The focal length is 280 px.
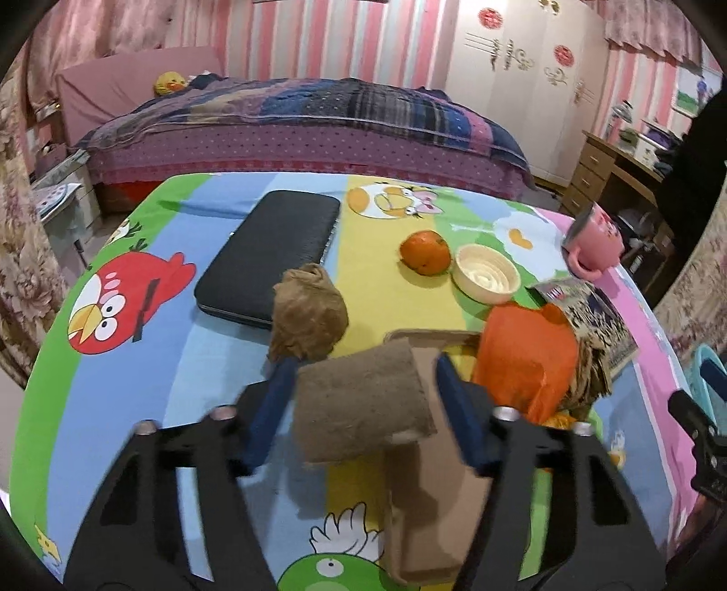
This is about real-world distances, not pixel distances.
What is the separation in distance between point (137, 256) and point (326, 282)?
8.20 inches

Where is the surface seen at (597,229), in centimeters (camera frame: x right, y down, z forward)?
(27.5, -7.0, 23.9)

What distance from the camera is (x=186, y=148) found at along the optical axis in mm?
845

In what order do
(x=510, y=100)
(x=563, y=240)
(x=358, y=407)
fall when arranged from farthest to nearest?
(x=510, y=100), (x=563, y=240), (x=358, y=407)

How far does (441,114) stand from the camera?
0.848 m

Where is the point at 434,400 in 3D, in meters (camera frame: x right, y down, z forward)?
(0.041, 0.063, 0.148)

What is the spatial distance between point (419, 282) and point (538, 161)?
106.87 inches

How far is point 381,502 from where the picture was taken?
0.106 metres

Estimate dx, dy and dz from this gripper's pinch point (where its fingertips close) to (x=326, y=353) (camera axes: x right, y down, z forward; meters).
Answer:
(-0.020, 0.000, 0.020)

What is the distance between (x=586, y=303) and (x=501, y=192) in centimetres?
87.1

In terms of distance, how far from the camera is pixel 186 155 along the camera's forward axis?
863 millimetres

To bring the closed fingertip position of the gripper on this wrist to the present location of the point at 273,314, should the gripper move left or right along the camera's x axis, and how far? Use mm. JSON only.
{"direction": "left", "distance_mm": 45}

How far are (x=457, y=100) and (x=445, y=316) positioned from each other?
91.98 inches

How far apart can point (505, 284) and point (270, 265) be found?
0.189 m

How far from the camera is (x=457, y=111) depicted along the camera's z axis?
35.61 inches

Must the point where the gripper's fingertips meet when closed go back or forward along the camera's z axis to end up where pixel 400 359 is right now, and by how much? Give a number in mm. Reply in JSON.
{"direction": "back", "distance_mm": 18}

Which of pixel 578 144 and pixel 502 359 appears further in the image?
pixel 578 144

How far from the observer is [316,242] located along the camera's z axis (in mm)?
219

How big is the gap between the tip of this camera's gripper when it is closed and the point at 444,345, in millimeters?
70

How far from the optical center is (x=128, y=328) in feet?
0.494

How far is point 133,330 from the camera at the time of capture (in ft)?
0.497

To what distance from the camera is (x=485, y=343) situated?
0.156 m

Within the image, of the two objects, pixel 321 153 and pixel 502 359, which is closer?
pixel 502 359

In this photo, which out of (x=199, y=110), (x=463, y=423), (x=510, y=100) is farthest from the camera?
(x=510, y=100)

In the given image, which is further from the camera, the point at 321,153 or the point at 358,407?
the point at 321,153

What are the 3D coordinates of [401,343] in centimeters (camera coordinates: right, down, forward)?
(1.7, 2.4, 12.1)

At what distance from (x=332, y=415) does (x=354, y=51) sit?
9.842 feet
